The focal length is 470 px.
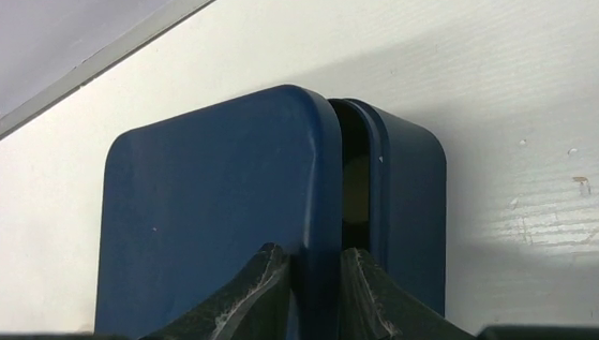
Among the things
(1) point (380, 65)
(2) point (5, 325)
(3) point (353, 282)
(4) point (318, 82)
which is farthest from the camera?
(2) point (5, 325)

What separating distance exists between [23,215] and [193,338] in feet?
1.736

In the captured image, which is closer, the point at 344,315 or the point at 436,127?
the point at 344,315

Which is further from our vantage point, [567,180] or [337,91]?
[337,91]

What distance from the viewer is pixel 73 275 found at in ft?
1.401

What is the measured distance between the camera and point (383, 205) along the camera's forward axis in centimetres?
16.1

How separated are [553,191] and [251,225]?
0.116 metres

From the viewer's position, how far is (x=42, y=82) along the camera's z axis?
1.773 feet

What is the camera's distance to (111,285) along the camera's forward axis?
240 mm

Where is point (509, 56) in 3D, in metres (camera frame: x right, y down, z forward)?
(0.088, -0.048, 0.193)

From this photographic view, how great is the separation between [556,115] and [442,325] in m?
0.133

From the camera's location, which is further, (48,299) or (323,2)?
(48,299)

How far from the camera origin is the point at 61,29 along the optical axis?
1.476 feet

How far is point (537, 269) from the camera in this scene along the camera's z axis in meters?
0.173

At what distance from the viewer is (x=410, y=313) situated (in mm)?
86

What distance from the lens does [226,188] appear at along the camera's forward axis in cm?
17.6

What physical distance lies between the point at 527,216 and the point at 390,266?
6.4cm

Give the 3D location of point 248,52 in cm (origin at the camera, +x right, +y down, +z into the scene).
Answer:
(-3.2, -7.5, 30.4)

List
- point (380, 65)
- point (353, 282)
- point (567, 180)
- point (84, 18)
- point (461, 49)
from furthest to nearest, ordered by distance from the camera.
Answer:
point (84, 18) → point (380, 65) → point (461, 49) → point (567, 180) → point (353, 282)

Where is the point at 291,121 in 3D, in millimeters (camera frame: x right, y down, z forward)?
(-2, -16, 155)

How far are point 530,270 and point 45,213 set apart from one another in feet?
1.520

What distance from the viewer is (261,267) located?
11.8 cm

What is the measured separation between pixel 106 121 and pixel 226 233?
11.40 inches
